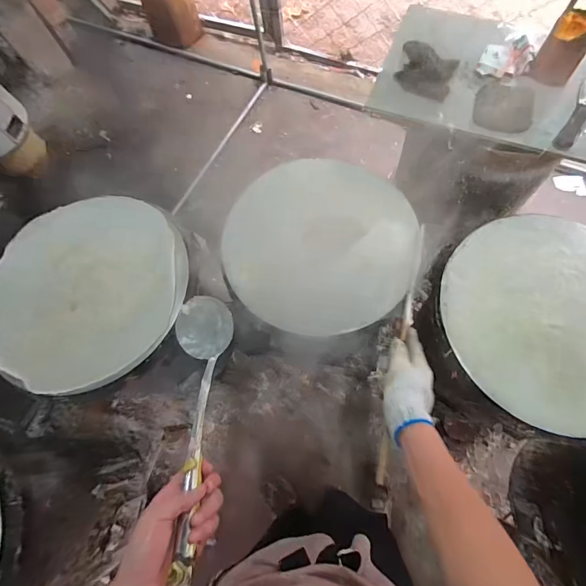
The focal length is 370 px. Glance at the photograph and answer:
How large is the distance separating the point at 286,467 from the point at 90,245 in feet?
3.502

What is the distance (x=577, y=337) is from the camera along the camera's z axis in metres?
0.606

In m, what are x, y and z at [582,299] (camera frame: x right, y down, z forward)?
(0.514, 0.009, 0.618)

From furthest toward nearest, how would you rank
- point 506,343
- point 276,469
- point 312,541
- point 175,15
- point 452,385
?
point 175,15, point 276,469, point 452,385, point 506,343, point 312,541

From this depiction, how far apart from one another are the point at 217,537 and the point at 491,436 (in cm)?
102.1

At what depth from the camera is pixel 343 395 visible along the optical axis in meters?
1.418

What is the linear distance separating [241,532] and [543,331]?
48.71 inches

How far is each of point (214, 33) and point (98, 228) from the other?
2.244 m

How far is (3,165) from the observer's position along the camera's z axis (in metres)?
1.819

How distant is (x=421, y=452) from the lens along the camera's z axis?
1.527 ft

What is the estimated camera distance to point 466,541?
0.393 m

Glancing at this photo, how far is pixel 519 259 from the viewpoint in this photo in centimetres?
65.7

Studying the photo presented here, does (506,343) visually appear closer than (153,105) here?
Yes

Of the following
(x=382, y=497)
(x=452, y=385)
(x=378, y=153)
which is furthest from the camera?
(x=378, y=153)

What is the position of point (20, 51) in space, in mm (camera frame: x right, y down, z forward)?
(-1520, -1366, 2011)

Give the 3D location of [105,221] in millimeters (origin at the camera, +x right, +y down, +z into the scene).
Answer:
(-375, -149, 754)

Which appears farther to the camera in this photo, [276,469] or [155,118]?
[155,118]

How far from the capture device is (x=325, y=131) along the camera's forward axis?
6.081ft

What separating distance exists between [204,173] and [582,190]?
6.057 feet

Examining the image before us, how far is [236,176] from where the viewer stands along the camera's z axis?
75.50 inches

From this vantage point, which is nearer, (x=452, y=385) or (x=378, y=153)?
(x=452, y=385)

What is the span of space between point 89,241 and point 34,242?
103 millimetres

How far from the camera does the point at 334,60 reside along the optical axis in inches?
80.97
